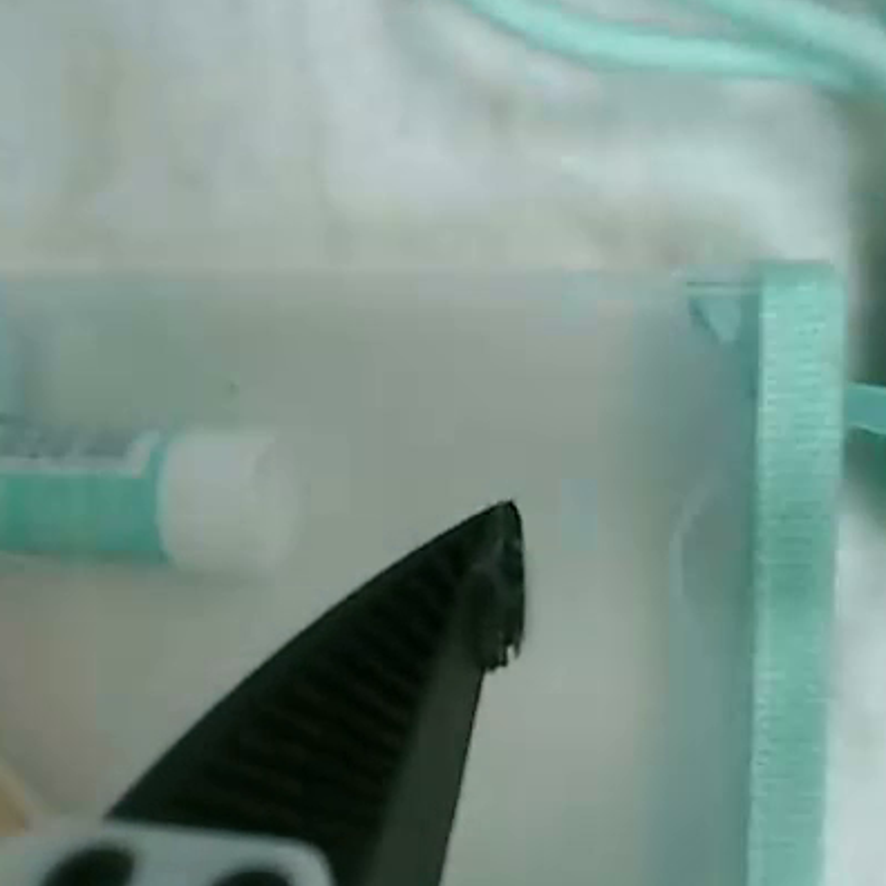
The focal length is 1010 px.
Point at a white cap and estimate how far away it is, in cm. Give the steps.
Pixel: (227, 484)
Opposite edges: (225, 571), (231, 432)
Size in pixels = sqrt((231 - 225)^2 + (571 - 432)^2) = 139 px
Actual size: about 2.4 cm
Distance from the camera = focal length * actual size / size in pixels = 1010 * 2.4 / 139 = 17.4 cm
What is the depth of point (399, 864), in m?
0.09
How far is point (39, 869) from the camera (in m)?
0.07
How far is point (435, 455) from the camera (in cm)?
19.0
